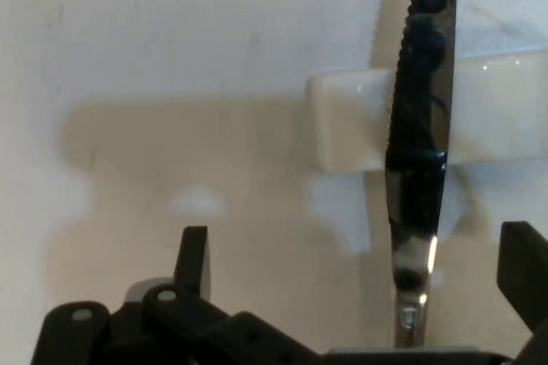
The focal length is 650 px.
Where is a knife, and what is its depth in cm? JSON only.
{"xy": [417, 150], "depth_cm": 19.4}
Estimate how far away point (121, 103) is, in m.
0.23
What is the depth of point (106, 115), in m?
0.23
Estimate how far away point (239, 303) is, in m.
0.23
